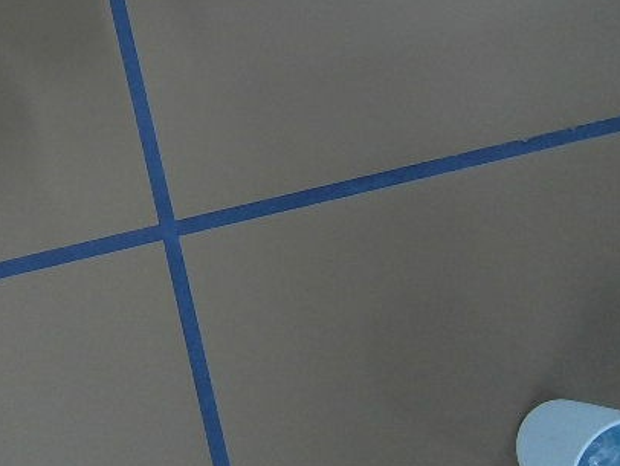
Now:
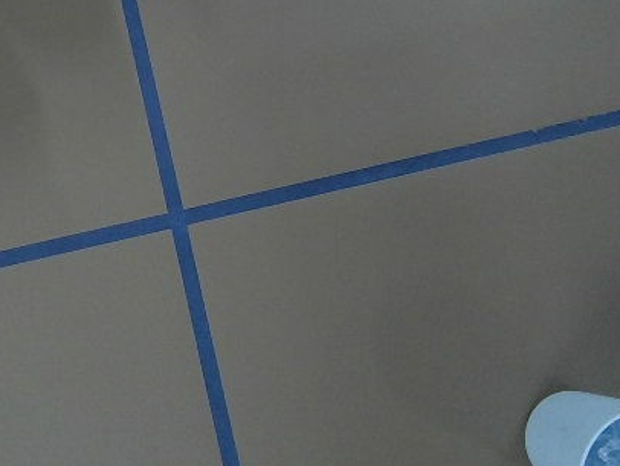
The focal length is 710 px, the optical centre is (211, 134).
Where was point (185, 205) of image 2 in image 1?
[176, 216]
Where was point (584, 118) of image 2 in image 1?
[573, 127]
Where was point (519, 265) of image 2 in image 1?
[510, 274]
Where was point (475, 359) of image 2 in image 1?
[466, 369]
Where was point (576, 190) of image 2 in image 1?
[565, 199]
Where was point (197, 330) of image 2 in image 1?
[189, 342]
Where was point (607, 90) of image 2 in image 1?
[595, 100]
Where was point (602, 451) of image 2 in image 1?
[592, 460]
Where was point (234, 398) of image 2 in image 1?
[226, 409]
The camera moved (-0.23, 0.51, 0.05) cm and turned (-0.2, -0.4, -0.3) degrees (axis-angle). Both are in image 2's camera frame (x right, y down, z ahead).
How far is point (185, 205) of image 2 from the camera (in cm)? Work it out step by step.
Same point in image 1: (176, 216)
Lens distortion: small
Corrected for the turn = (176, 216) rotated by (0.2, 0.4, 0.3) degrees = (181, 213)
Disparity in y = 213 - 205 = 8 px, too small to triangulate
Depth by eye ≈ 44.3 cm
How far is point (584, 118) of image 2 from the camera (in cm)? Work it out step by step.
Same point in image 1: (573, 127)
Lens distortion: small
Corrected for the turn = (573, 127) rotated by (0.2, 0.4, 0.3) degrees = (579, 126)
Disparity in y = 126 - 118 = 8 px, too small to triangulate
Depth by eye ≈ 45.3 cm
